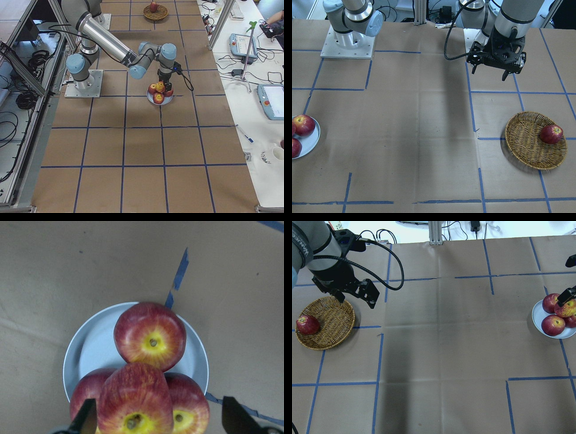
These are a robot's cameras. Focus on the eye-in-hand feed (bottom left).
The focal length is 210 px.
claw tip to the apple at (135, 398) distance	2.1 cm.
